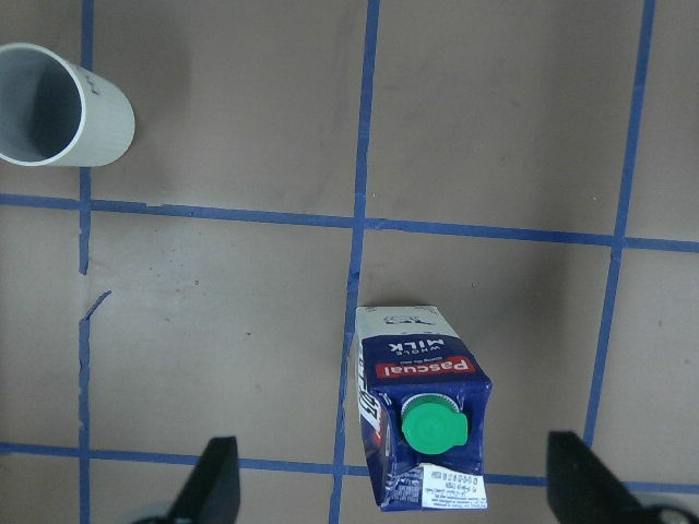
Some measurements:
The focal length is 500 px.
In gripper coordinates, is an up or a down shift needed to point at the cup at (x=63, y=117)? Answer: up
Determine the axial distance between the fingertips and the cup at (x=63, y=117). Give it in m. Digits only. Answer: 0.295
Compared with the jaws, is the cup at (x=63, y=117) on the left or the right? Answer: left
